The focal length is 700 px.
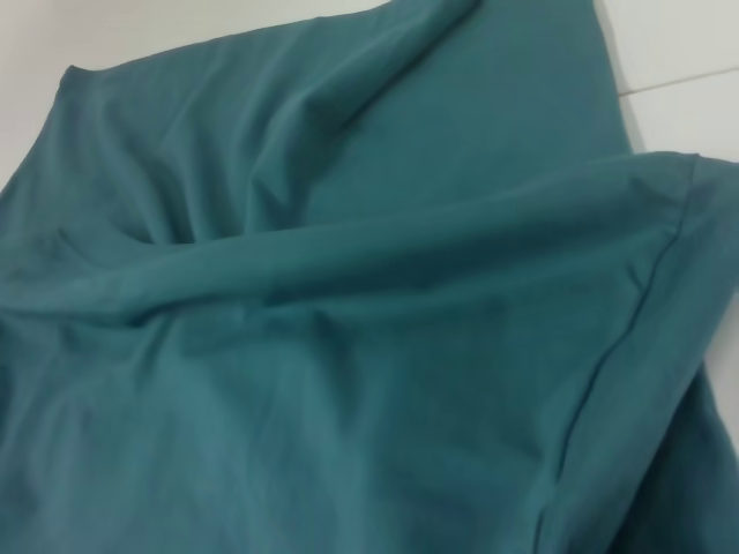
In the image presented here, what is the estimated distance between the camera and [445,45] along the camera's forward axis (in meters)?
0.394

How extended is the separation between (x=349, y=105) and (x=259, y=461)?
208mm

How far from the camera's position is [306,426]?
0.280 m

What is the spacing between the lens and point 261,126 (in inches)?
16.77

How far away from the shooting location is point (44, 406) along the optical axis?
0.365 m

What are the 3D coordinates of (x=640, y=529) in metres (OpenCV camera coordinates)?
(0.079, 0.074, 0.210)

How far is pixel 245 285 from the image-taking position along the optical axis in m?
0.334

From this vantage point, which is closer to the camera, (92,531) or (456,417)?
(456,417)

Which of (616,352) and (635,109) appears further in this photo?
(635,109)

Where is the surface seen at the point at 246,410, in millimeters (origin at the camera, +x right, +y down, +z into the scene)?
(-55, 56, 300)

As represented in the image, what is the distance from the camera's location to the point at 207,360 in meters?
0.328

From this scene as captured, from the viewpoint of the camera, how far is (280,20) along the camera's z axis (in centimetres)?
51.0

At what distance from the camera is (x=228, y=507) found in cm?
27.5

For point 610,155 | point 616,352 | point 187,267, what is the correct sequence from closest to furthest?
point 616,352 → point 610,155 → point 187,267

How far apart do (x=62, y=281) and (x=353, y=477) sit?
263 mm

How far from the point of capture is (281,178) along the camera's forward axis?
38.1 centimetres

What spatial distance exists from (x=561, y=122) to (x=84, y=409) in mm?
265

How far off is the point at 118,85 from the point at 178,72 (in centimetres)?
6.6

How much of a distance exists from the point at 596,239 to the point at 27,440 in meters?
0.288

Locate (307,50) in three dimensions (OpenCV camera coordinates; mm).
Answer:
(-45, -152, 463)

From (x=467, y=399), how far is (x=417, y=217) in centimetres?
8.4

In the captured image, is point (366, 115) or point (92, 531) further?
point (366, 115)

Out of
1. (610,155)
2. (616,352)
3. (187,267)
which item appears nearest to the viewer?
(616,352)
